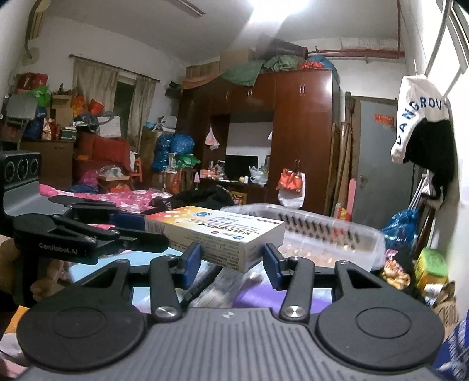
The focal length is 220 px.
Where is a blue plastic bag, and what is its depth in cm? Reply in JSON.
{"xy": [183, 144], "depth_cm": 330.6}
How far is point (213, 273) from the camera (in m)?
0.27
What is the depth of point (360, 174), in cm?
237.4
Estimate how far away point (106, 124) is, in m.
2.71
